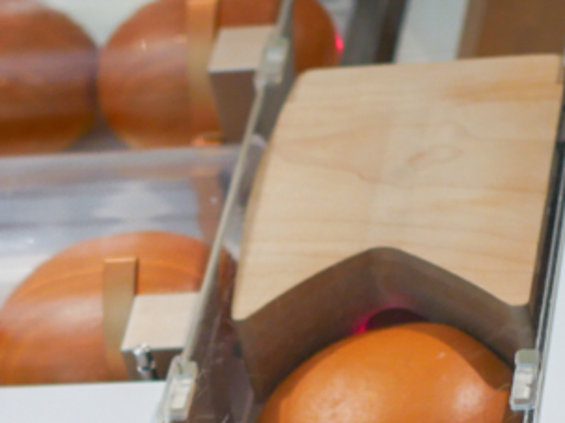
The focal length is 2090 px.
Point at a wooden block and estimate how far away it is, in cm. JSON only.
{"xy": [399, 205], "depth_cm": 79.3}
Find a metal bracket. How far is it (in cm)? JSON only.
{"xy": [157, 332], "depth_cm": 80.4}
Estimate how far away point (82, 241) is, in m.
0.892
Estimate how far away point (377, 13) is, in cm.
102.5
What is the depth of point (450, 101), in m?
0.836
